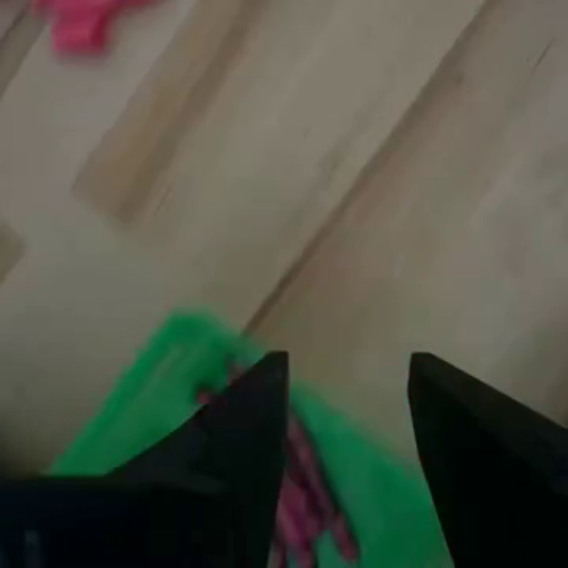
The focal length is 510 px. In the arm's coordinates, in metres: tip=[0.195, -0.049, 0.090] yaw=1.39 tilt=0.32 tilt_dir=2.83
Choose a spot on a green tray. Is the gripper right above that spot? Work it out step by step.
Green tray: pixel (377, 486)
Spot straight below the gripper: (320, 327)
Gap right in the picture ≈ 0.024 m
Gap up in the picture ≈ -0.069 m
Picture right, in the arm's axes = (cos(yaw), sin(yaw)) = (cos(1.39), sin(1.39)) = (0.180, 0.984)
Picture up, in the arm's axes = (-sin(yaw), cos(yaw)) = (-0.984, 0.180)
Move = gap right × picture right + gap up × picture up = 0.024 × (0.180, 0.984) + (-0.069) × (-0.984, 0.180) = (0.072, 0.011) m
Target = tip + move = (0.195, -0.049) + (0.072, 0.011) = (0.267, -0.038) m
Distance to move = √(0.072² + 0.011²) = 0.073 m
Lined up (within 0.02 m)? 0.073 ≥ 0.02, so no
